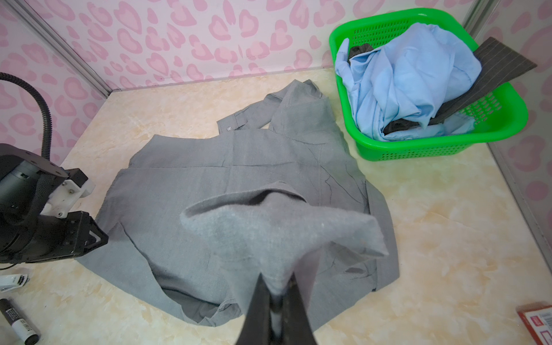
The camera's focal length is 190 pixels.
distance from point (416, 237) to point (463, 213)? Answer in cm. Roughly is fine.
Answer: Estimated: 9 cm.
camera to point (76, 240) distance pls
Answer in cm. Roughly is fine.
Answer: Around 30 cm.
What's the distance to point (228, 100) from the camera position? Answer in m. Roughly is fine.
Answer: I'd estimate 0.59 m.
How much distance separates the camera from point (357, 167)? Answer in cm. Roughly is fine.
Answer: Depth: 40 cm.
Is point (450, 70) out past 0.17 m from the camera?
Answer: yes
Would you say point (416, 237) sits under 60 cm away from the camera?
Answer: yes
